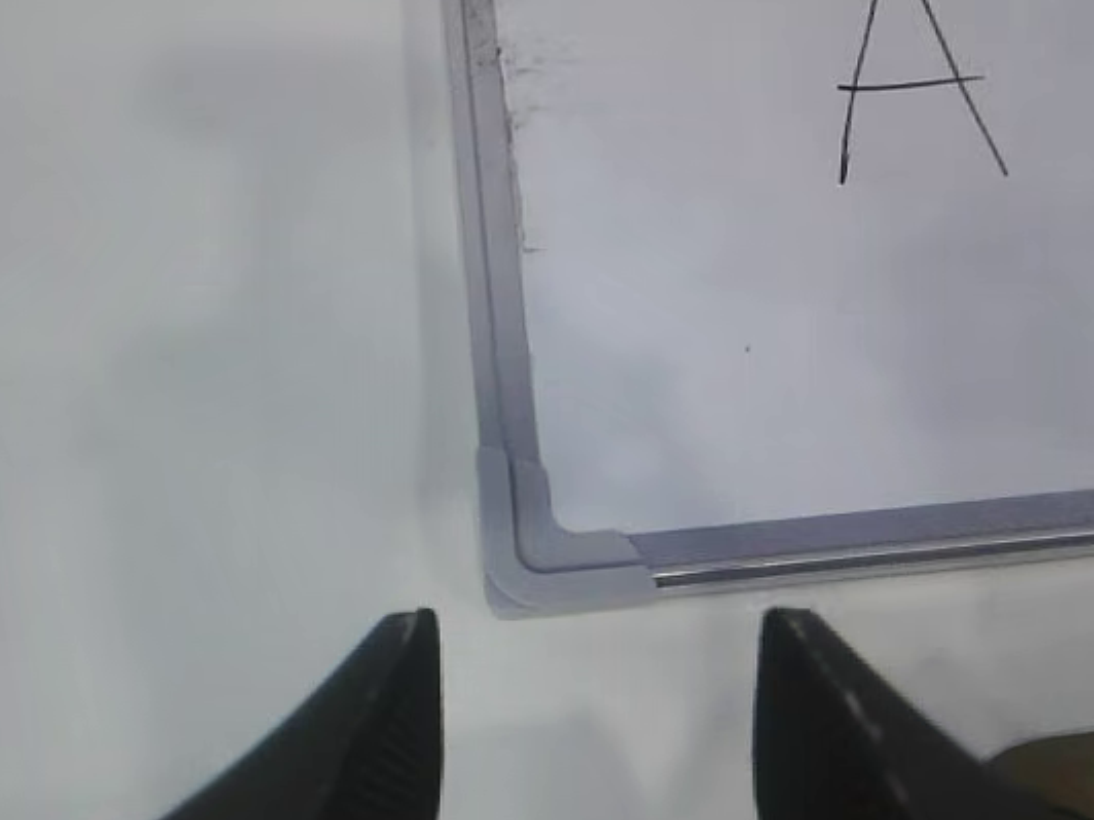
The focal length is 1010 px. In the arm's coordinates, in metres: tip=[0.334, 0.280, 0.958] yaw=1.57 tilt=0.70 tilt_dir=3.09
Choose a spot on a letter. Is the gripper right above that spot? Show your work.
Letter: pixel (912, 72)
Going straight down, the gripper lands at: (563, 729)
Error right in the image ≈ 0.113 m
Error up in the image ≈ 0.213 m
Image right, in the arm's axes = (cos(yaw), sin(yaw)) = (cos(1.57), sin(1.57)) = (0.001, 1.000)
Image up, in the arm's axes = (-sin(yaw), cos(yaw)) = (-1.000, 0.001)
Move = error right × image right + error up × image up = 0.113 × (0.001, 1.000) + 0.213 × (-1.000, 0.001) = (-0.213, 0.113) m
Target = tip + move = (0.334, 0.280) + (-0.213, 0.113) = (0.121, 0.393) m
Distance to move = √((-0.213)² + 0.113²) = 0.241 m
Lined up (within 0.02 m)? 0.241 ≥ 0.02, so no
